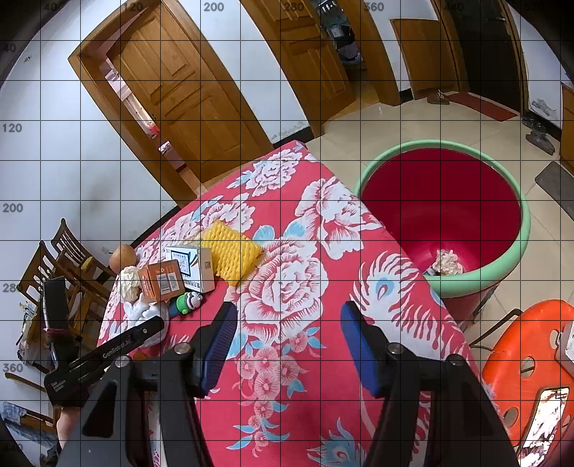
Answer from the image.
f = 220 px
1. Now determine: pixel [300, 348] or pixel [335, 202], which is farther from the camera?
In terms of distance to the camera, between pixel [300, 348] and pixel [335, 202] the larger belongs to pixel [335, 202].
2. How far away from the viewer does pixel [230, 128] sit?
In camera coordinates, pixel [230, 128] has a depth of 167.6 centimetres.
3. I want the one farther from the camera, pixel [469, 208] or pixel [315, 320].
As for pixel [469, 208] and pixel [315, 320], the farther away is pixel [469, 208].
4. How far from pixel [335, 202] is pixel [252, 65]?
The distance of pixel [252, 65] from pixel [335, 202] is about 161.0 centimetres.
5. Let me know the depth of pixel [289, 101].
From the viewpoint of this photo, pixel [289, 101] is 143.5 centimetres away.
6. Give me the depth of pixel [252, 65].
Along the camera's viewing axis, pixel [252, 65] is 117.0 centimetres out.
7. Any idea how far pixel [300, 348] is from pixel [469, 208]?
The estimated distance from pixel [469, 208] to pixel [300, 348] is 35.7 centimetres.
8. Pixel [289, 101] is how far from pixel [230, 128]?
The distance of pixel [230, 128] from pixel [289, 101] is about 58.0 centimetres.
